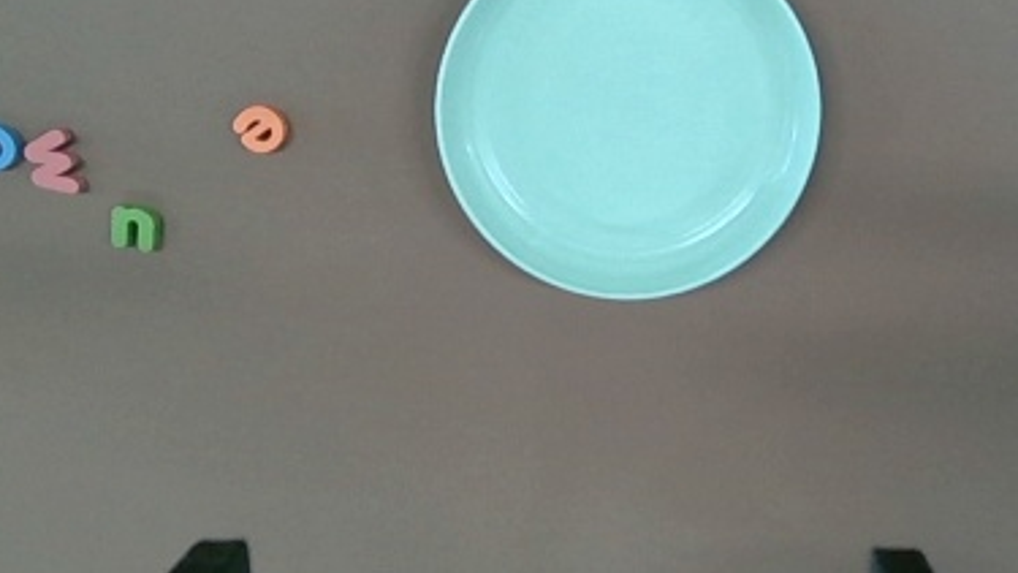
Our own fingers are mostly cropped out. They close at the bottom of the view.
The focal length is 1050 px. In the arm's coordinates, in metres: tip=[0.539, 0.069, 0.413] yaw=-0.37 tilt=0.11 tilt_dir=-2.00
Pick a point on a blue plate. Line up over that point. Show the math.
Blue plate: at (628, 77)
Spot straight below the gripper: (616, 126)
Gap right in the image ≈ 0.007 m
Gap up in the image ≈ 0.027 m
Image right, in the arm's axes = (cos(yaw), sin(yaw)) = (cos(-0.37), sin(-0.37)) = (0.932, -0.362)
Image up, in the arm's axes = (-sin(yaw), cos(yaw)) = (0.362, 0.932)
Move = gap right × image right + gap up × image up = 0.007 × (0.932, -0.362) + 0.027 × (0.362, 0.932) = (0.016, 0.023) m
Goal = tip + move = (0.539, 0.069) + (0.016, 0.023) = (0.555, 0.092) m
Length of the move = √(0.016² + 0.023²) = 0.028 m
Lined up already (within 0.02 m)? 0.028 ≥ 0.02, so no
